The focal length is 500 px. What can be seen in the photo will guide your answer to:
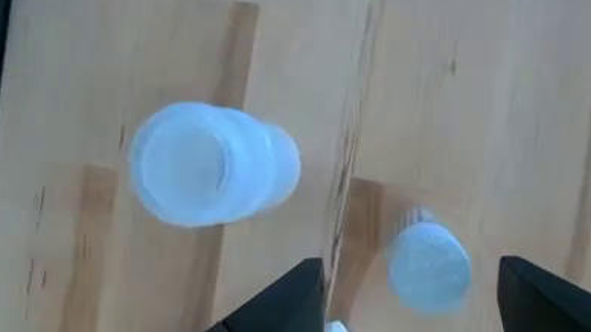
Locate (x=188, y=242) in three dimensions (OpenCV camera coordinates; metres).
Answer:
(-0.039, 0.029, 0.190)

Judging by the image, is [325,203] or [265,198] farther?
[325,203]

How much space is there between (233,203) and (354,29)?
8.5 cm

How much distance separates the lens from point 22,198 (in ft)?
0.670

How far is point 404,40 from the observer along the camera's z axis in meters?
0.174

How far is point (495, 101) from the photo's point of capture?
0.548 feet

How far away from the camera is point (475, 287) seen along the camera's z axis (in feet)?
0.551

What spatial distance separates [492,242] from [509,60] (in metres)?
0.065

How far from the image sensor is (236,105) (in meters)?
0.186

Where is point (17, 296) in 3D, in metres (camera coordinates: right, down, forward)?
(-0.106, 0.051, 0.205)

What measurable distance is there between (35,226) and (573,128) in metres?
0.203

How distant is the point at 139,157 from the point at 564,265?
142mm

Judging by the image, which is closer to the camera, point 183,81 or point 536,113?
point 536,113

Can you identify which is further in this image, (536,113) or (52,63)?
(52,63)

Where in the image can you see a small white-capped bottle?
(427, 268)

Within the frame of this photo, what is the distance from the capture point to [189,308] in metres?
0.190

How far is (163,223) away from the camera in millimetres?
192

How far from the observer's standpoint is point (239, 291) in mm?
186

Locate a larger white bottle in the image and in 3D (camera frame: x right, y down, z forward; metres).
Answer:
[206, 166], at (-0.021, 0.000, 0.123)
